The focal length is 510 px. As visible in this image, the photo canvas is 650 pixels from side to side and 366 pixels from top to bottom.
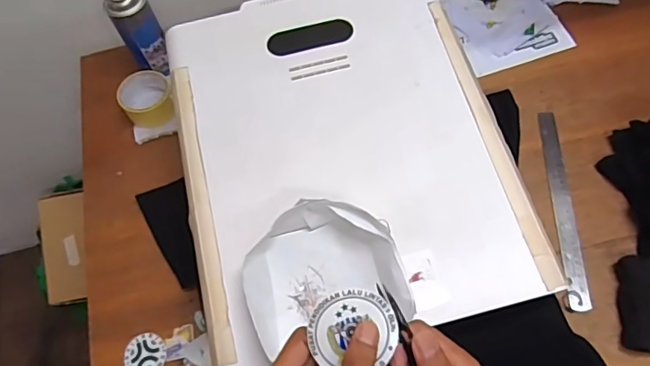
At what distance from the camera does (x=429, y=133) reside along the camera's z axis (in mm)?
648

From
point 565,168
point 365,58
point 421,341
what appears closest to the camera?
point 421,341

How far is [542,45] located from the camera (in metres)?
0.895

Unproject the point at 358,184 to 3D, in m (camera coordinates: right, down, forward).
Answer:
(0.041, 0.002, 0.632)

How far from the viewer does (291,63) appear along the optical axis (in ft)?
2.343

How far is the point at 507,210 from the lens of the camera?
1.964 ft

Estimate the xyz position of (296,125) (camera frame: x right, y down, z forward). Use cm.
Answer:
(-3.7, -7.6, 67.4)

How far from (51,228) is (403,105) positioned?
0.998 m

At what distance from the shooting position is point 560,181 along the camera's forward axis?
78.2cm

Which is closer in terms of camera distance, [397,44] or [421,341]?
[421,341]

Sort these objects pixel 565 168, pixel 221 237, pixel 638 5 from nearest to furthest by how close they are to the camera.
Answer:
pixel 221 237 < pixel 565 168 < pixel 638 5

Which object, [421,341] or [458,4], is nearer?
[421,341]

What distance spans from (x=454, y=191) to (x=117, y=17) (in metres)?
0.583

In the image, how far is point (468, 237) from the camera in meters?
0.590

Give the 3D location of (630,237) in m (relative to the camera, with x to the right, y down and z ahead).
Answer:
(0.450, 0.080, 0.739)

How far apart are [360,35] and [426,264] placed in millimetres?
338

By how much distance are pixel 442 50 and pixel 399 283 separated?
34.2 cm

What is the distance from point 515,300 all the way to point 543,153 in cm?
34.4

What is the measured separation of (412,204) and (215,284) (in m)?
0.247

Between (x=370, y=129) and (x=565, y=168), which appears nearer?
(x=370, y=129)

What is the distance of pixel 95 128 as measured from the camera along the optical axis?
89.2 cm

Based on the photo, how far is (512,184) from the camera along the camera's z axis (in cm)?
61.3

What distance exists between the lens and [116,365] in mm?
713
